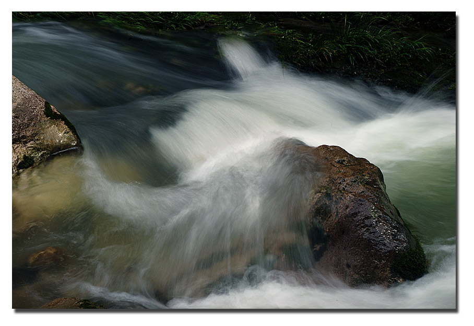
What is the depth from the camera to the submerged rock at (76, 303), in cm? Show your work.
Edge pixels: (40, 307), (105, 307)
Real span across the line of sight ≈ 34.8 cm
Span in pixels = 105 - 40 = 65 px
Focal length ≈ 390 px
Distance from the camera = focal length × real span / span in pixels = 390 × 34.8 / 65 = 208.8 cm
